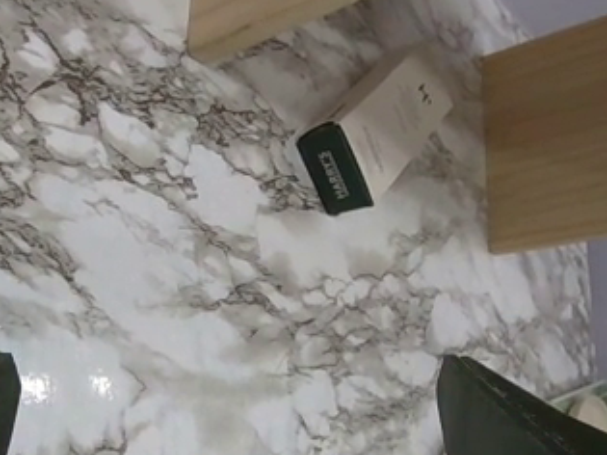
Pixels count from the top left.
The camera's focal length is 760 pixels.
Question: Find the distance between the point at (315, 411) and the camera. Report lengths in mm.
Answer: About 439 mm from the camera.

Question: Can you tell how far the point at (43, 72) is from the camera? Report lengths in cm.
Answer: It's about 32.3 cm away.

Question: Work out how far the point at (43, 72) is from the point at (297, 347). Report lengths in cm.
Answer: That's roughly 20.7 cm.

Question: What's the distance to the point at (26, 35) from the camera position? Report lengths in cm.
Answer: 31.9 cm.

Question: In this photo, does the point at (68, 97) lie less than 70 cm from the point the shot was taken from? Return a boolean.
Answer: true

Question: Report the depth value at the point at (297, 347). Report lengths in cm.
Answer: 43.5 cm, roughly.

